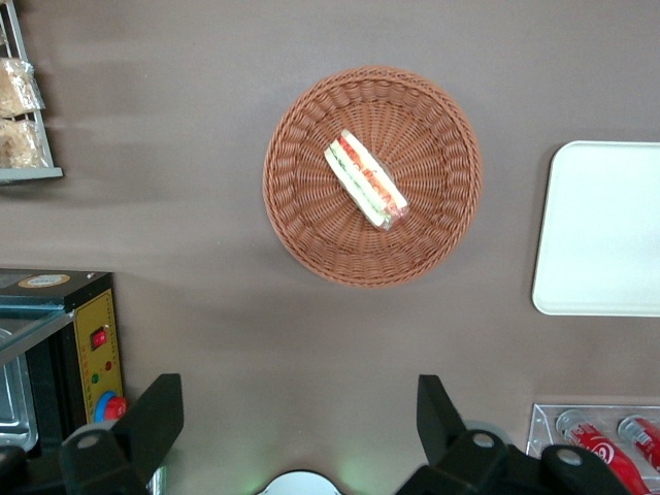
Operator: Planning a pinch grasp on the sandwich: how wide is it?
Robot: 51mm
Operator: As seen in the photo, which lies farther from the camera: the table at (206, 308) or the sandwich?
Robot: the table
